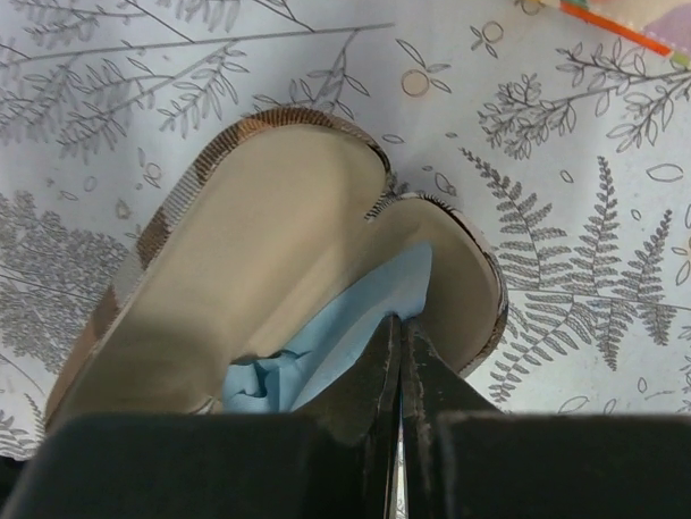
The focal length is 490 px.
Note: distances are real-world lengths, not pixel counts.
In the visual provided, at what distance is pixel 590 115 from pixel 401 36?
0.063 meters

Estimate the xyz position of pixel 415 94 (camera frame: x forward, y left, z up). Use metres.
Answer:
(0.156, -0.023, 0.053)

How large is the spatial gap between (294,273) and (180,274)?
0.035 m

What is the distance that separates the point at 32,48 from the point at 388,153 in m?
0.136

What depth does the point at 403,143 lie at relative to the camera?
0.163m

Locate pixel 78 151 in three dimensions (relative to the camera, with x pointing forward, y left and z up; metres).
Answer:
(0.202, 0.102, 0.042)

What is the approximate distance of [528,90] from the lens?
0.478 ft

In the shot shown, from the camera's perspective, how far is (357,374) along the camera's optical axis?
0.316 feet

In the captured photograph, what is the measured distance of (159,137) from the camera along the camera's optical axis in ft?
0.622

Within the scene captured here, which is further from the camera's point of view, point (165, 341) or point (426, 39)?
point (165, 341)

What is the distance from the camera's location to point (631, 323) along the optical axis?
6.34 inches

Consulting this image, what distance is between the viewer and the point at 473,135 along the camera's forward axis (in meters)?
0.155

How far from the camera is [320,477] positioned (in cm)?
3.4

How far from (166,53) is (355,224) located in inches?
3.50

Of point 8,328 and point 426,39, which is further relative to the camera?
point 8,328

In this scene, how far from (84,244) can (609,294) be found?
0.209 metres

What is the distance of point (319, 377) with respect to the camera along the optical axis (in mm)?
177

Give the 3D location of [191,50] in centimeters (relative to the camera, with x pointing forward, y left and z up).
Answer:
(17.4, 5.2, 7.1)

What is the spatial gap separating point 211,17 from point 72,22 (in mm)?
53

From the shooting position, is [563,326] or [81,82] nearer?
[563,326]

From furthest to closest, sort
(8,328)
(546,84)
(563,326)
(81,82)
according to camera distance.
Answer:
(8,328) → (81,82) → (563,326) → (546,84)

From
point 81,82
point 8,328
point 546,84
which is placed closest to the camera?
point 546,84

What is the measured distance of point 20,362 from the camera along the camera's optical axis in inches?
10.17
